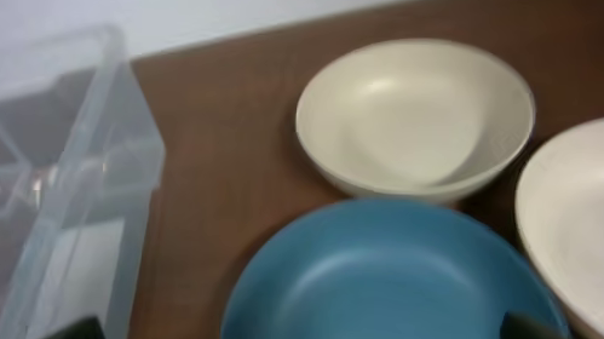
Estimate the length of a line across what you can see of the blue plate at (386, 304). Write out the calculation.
True size ≈ 20.2 cm
Edge pixels: (226, 306), (558, 306)
Size in pixels = 558 - 226 = 332 px
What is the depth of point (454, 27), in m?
0.500
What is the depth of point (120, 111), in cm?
34.3
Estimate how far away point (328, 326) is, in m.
0.290
